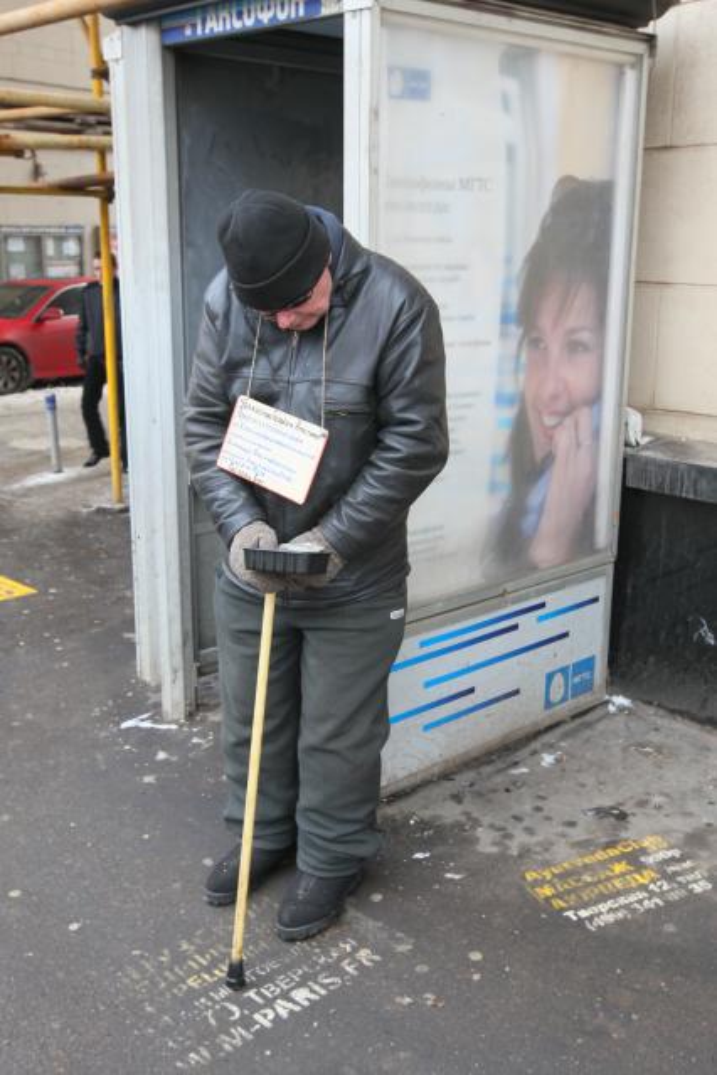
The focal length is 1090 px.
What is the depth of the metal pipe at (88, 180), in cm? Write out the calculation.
Endpoints: (55, 182), (113, 176)
True span ~ 35.0 cm
Span in pixels = sqrt((113 - 55)**2 + (182 - 176)**2) = 58 px
Depth = focal length * true span / span in pixels = 1090 * 35.0 / 58 = 657.8 cm
